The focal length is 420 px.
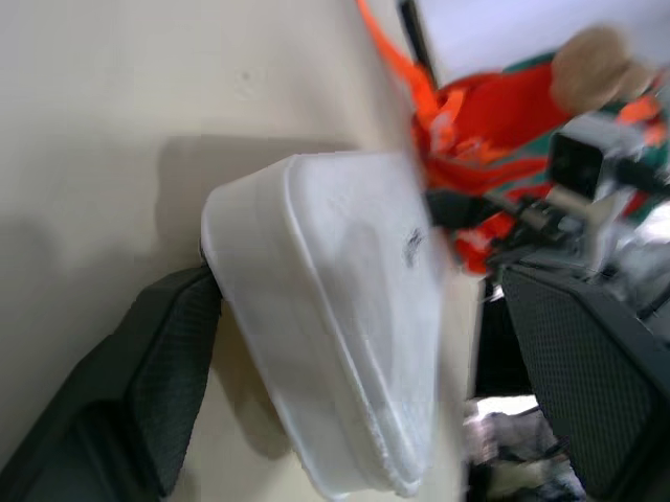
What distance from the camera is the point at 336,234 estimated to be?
8.9 cm

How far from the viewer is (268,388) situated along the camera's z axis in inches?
3.63

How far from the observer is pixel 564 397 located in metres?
0.074

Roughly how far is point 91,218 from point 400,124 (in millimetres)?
333

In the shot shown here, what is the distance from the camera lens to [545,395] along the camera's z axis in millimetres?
81

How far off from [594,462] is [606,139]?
237 mm

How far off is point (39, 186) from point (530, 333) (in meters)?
0.099

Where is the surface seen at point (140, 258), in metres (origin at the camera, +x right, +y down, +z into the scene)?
(-0.042, 0.001, 0.090)

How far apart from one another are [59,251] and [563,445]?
0.322ft

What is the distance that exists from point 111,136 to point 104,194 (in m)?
0.013

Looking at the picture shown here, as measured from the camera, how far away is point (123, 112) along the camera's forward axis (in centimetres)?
9.0

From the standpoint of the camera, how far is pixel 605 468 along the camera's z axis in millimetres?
64

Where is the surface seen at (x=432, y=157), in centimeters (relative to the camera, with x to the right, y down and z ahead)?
(9.3, -9.1, 39.3)

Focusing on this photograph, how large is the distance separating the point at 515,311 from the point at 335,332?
43 mm

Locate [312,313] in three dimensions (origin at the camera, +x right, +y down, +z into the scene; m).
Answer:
(-0.004, 0.012, 0.082)

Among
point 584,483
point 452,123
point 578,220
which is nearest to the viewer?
point 584,483

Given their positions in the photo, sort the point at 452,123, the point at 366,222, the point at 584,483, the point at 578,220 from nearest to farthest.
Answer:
the point at 584,483 → the point at 366,222 → the point at 578,220 → the point at 452,123

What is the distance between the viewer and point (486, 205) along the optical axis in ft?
1.020

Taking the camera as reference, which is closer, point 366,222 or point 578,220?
point 366,222

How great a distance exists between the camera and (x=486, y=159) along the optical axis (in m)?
0.376

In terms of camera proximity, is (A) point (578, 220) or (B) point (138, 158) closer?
(B) point (138, 158)

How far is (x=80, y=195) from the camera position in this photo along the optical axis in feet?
0.259

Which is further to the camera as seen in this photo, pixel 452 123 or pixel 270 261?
pixel 452 123
